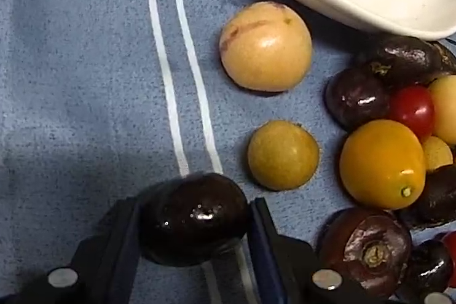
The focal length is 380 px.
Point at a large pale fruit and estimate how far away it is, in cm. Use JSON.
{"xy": [266, 46], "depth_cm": 14.6}
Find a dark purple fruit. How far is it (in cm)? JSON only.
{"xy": [193, 213], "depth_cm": 10.9}
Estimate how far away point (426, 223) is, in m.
0.143
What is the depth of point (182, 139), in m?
0.146
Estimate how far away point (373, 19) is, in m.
0.156
